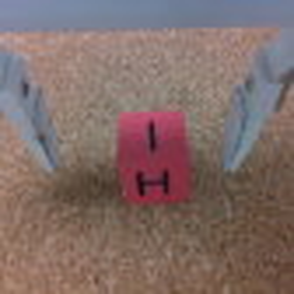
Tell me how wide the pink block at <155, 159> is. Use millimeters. about 31 mm
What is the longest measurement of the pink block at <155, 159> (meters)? about 0.04 m
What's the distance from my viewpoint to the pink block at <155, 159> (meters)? about 0.16 m
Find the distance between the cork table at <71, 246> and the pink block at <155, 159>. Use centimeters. about 7 cm
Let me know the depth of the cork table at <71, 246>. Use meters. about 0.19 m
